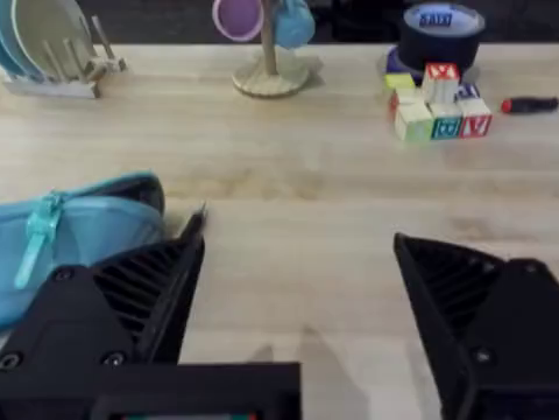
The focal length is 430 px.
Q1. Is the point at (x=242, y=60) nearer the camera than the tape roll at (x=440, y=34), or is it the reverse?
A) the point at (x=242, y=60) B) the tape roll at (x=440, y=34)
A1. B

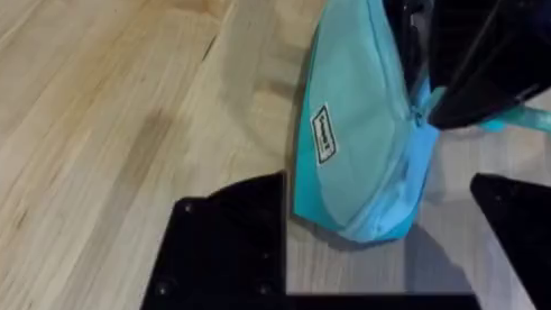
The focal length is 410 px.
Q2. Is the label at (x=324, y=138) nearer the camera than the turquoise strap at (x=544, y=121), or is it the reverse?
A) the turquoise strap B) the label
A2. A

